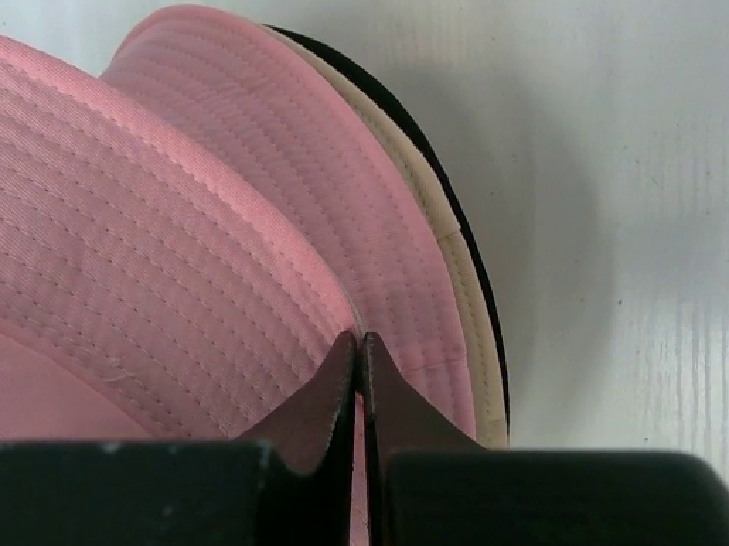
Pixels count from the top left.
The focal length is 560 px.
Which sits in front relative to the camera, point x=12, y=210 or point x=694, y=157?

Point x=12, y=210.

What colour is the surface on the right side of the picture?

Whitish grey

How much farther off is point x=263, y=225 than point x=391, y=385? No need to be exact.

0.05 meters.

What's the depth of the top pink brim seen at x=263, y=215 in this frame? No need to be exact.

0.15 meters.

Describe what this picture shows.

A dark two-jawed gripper is at the edge of a pink stitched hat brim, with another pink brim, a beige one and a black edge layered beneath it on a pale surface.

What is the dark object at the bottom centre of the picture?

The gripper's two jaws

